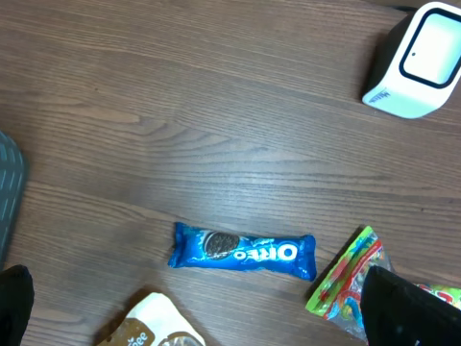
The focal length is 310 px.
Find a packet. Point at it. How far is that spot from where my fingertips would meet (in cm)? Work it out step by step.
Where the fingertips would meet: at (189, 284), depth: about 9.5 cm
Packet: at (206, 249), depth: about 39.6 cm
Ahead = object depth - fingertip depth = 39.6 - 9.5 = 30.1 cm
Right of the fingertips: about 1.9 cm
Down from the fingertips: about 6.2 cm
Distance = sqrt(ahead^2 + right^2 + down^2) = sqrt(30.1^2 + 1.9^2 + 6.2^2) = 30.8 cm
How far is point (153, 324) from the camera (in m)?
0.397
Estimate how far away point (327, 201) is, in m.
0.447
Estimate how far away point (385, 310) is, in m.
0.077
